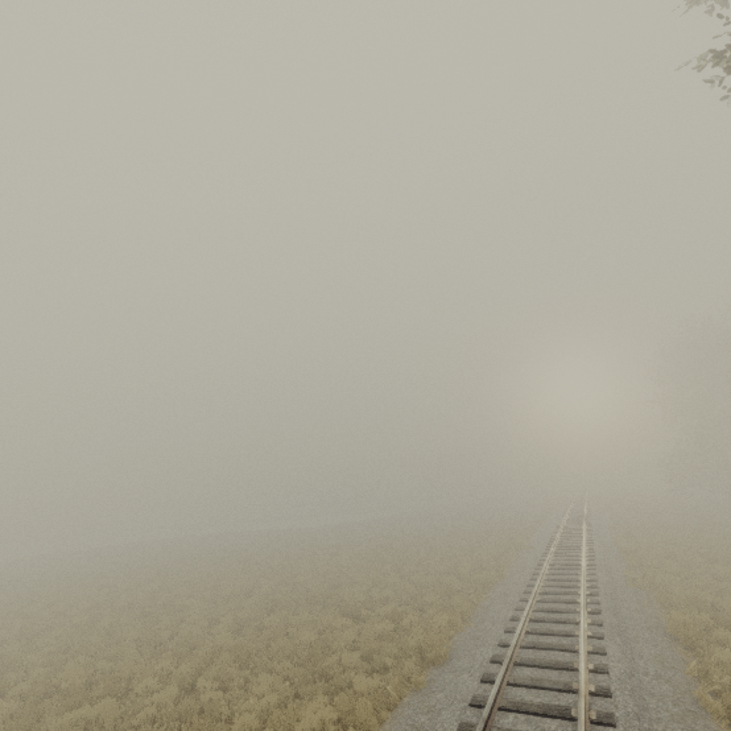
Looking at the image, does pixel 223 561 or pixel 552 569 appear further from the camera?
pixel 223 561

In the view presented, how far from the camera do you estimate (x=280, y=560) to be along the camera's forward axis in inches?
1195

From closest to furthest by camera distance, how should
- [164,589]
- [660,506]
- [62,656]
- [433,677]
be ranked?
[433,677] < [62,656] < [164,589] < [660,506]

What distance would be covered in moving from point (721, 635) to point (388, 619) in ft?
30.9

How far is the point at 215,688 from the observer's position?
37.1ft

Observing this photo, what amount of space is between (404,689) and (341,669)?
2.35m

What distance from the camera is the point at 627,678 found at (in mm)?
9190

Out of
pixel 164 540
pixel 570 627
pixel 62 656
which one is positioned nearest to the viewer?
pixel 570 627

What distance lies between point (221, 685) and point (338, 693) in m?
3.23

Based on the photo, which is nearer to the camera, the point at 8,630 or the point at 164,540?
the point at 8,630

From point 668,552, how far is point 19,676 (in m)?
27.4

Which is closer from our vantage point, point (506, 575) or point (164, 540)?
point (506, 575)

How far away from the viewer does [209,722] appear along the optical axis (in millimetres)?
8841

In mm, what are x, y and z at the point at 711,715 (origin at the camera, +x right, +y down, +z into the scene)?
(6100, 6180, 7772)

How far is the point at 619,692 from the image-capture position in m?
8.61

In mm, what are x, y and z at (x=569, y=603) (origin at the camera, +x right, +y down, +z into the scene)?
(6747, 7905, 14413)

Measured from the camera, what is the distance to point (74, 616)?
1949 cm

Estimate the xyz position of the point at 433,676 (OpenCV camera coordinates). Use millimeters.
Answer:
(1604, 7433, 10302)

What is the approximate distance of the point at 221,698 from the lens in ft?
33.7
